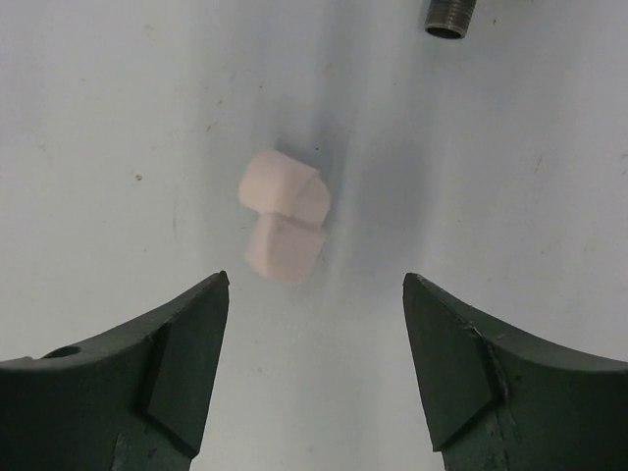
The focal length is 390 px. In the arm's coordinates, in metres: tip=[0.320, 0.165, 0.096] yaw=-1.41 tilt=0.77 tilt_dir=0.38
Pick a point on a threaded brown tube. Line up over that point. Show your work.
Threaded brown tube: at (447, 20)
Going straight down, the gripper lands at: (344, 248)
Offset right in the image ~ 0.051 m
Offset up in the image ~ 0.111 m
Image right, in the arm's axes = (cos(yaw), sin(yaw)) = (cos(-1.41), sin(-1.41)) = (0.160, -0.987)
Image up, in the arm's axes = (-sin(yaw), cos(yaw)) = (0.987, 0.160)
Move = offset right * image right + offset up * image up = 0.051 * (0.160, -0.987) + 0.111 * (0.987, 0.160) = (0.118, -0.033) m
New position = tip + move = (0.320, 0.165) + (0.118, -0.033) = (0.438, 0.132) m
Distance to move = sqrt(0.118**2 + (-0.033)**2) = 0.123 m
Lined up to begin with (within 0.02 m)? 0.123 >= 0.02, so no
